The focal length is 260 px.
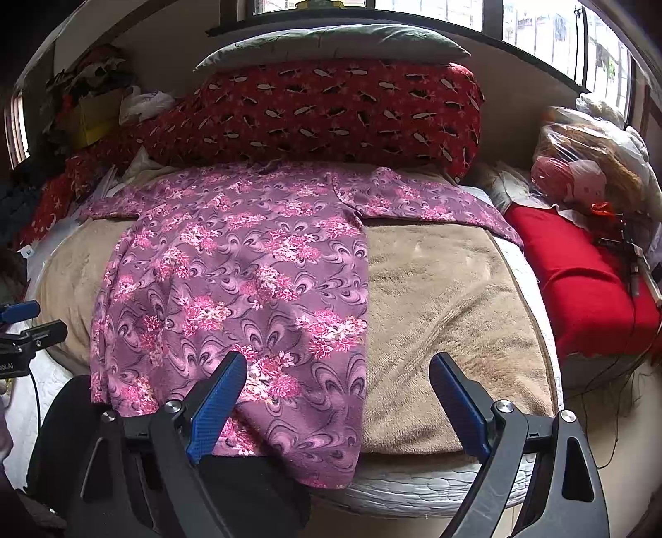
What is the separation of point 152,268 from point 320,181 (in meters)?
0.326

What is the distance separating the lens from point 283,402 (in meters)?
0.203

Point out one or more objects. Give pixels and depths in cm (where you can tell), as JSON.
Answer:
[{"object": "red cushion", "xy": [579, 282]}, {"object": "long red patterned pillow", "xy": [331, 111], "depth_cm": 50.5}]

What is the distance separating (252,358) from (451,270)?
10.77 inches

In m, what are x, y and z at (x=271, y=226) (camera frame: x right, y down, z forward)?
(-0.089, -0.076, 0.343)

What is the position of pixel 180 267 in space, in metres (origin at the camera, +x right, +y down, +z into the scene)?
(-0.190, -0.017, 0.270)

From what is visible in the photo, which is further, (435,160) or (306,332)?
(435,160)

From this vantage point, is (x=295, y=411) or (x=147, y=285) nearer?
(x=295, y=411)

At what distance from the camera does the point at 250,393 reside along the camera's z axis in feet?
0.668

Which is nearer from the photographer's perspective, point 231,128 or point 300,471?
point 300,471

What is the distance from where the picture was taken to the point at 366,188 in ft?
1.414

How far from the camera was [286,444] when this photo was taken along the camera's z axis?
0.177 m

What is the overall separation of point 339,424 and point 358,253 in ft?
0.721

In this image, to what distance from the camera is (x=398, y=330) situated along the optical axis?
0.846 feet

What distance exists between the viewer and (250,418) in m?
0.186

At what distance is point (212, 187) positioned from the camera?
1.420 feet

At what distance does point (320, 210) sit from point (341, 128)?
30.1cm

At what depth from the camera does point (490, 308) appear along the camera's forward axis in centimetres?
26.9
